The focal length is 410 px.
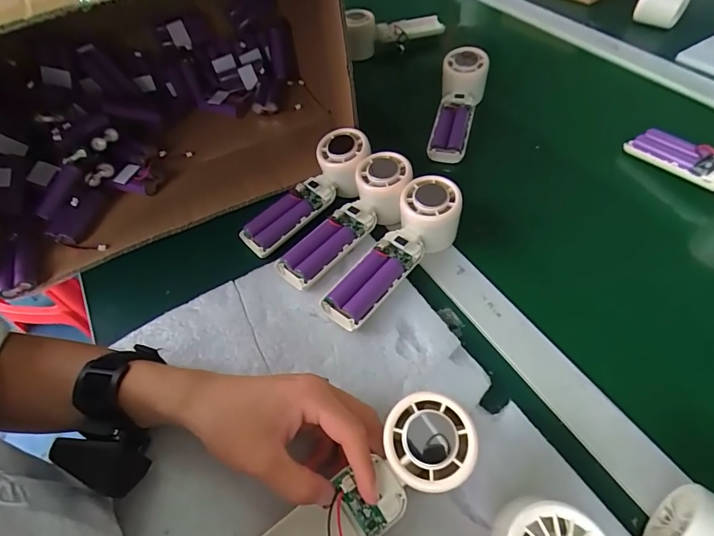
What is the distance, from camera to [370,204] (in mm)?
408

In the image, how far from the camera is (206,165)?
0.517m

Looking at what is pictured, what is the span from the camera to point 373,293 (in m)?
0.349

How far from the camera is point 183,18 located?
52.3 centimetres

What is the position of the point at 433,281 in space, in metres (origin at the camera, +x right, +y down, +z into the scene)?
(0.072, 0.013, 0.381)

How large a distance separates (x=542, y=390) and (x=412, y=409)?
0.130 meters

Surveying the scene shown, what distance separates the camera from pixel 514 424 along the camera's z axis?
0.299 meters

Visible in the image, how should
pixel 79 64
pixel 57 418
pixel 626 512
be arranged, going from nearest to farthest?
pixel 626 512 → pixel 57 418 → pixel 79 64

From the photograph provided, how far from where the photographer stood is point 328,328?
0.355 m

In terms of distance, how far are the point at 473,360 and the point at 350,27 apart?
50.0cm

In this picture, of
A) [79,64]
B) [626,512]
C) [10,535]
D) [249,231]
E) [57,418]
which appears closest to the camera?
[10,535]

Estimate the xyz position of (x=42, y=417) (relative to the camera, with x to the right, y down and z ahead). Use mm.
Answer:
(-235, 112, 306)

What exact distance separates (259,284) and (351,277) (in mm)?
91

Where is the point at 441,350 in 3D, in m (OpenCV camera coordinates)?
(0.069, 0.068, 0.335)

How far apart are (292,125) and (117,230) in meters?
0.251

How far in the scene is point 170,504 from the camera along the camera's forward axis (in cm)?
28.3

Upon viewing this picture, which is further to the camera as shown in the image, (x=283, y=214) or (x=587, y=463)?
(x=283, y=214)

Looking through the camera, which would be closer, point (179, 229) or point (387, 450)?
point (387, 450)

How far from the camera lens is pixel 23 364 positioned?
12.07 inches

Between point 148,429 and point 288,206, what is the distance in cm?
23.5

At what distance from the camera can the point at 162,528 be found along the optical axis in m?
0.275

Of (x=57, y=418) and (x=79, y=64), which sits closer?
(x=57, y=418)

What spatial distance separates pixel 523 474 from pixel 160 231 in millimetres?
407
